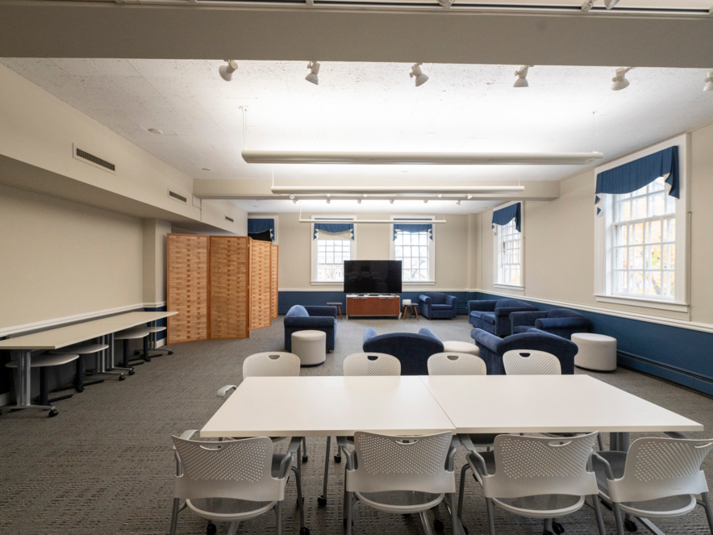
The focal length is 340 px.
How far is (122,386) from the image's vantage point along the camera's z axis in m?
4.21

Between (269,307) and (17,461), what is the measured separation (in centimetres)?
623

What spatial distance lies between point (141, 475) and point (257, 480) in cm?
150

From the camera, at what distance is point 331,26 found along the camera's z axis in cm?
186

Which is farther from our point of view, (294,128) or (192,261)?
(192,261)

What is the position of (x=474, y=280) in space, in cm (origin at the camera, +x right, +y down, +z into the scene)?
(369, 40, 1045)

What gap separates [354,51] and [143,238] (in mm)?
5637

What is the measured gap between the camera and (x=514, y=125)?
4.02 m

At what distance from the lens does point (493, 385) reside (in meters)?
2.25

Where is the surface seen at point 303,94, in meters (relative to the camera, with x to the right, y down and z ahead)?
(-0.51, -1.68, 3.25)

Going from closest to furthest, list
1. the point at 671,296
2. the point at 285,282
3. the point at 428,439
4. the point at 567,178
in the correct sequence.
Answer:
1. the point at 428,439
2. the point at 671,296
3. the point at 567,178
4. the point at 285,282

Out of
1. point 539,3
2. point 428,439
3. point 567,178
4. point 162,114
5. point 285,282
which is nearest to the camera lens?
point 428,439

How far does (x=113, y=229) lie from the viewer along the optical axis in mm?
5266

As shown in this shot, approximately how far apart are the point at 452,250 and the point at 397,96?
7779 millimetres

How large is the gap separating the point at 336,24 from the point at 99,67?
2275mm

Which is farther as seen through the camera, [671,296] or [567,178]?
[567,178]

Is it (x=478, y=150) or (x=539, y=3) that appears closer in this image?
(x=539, y=3)

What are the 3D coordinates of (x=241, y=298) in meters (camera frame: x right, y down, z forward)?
(-2.37, 0.65, 6.91)

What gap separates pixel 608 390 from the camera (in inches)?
85.7

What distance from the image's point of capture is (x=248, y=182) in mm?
6348

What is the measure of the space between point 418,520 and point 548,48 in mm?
2960

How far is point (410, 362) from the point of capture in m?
3.70

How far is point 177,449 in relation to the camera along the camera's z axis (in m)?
1.46
